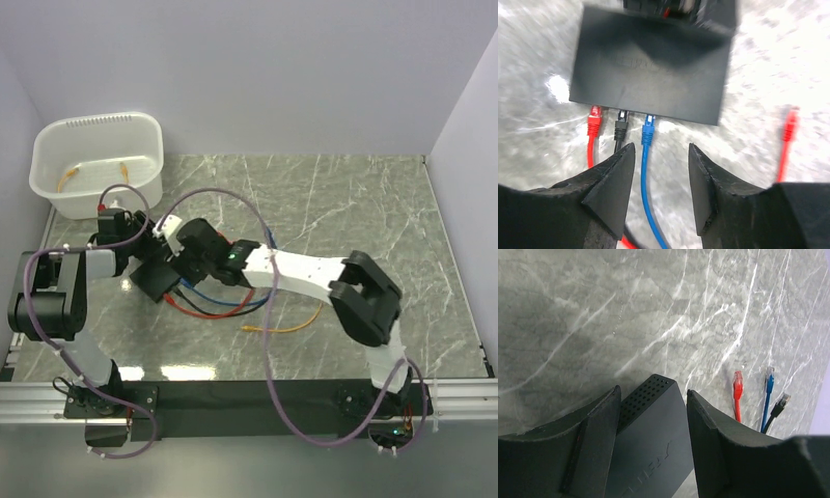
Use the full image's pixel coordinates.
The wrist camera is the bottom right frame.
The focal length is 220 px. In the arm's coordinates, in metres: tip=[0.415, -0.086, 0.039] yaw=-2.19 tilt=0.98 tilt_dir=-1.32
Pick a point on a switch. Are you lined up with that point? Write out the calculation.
Switch: pixel (652, 443)
Going straight down, the gripper lands at: (631, 385)
Gap right in the image ~ 0.000 m
Gap up in the image ~ -0.038 m
Image right, in the arm's axes = (cos(yaw), sin(yaw)) = (cos(-2.19), sin(-2.19)) = (-0.580, -0.814)
Image up, in the arm's axes = (-sin(yaw), cos(yaw)) = (0.814, -0.580)
Move = gap right * image right + gap up * image up = 0.000 * (-0.580, -0.814) + (-0.038) * (0.814, -0.580) = (-0.031, 0.022) m
Target = tip + move = (0.415, -0.086) + (-0.031, 0.022) = (0.384, -0.064) m
Length of the move = sqrt((-0.031)**2 + 0.022**2) = 0.038 m
Lined up (within 0.02 m)? 0.038 >= 0.02, so no
